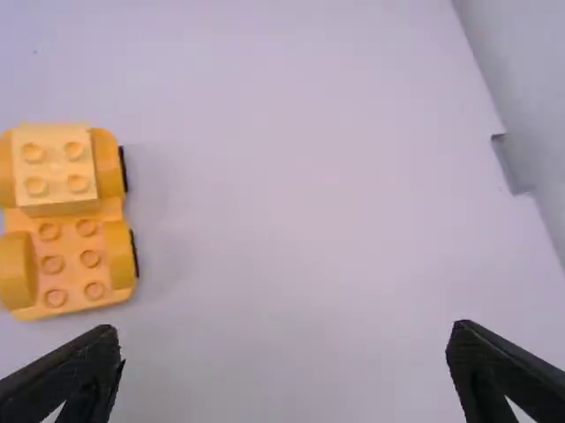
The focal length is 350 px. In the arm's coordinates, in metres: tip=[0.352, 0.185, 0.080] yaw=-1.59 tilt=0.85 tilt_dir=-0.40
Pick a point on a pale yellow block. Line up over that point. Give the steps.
Pale yellow block: pixel (54, 156)
Spot straight below the gripper: (208, 336)
Gap right in the image ~ -0.083 m
Gap up in the image ~ 0.079 m
Image right, in the arm's axes = (cos(yaw), sin(yaw)) = (cos(-1.59), sin(-1.59)) = (-0.019, -1.000)
Image up, in the arm's axes = (-sin(yaw), cos(yaw)) = (1.000, -0.019)
Move = gap right * image right + gap up * image up = -0.083 * (-0.019, -1.000) + 0.079 * (1.000, -0.019) = (0.081, 0.081) m
Target = tip + move = (0.352, 0.185) + (0.081, 0.081) = (0.433, 0.266) m
Distance to move = sqrt(0.081**2 + 0.081**2) = 0.115 m
Lined up before the move (within 0.02 m)? 0.115 >= 0.02, so no
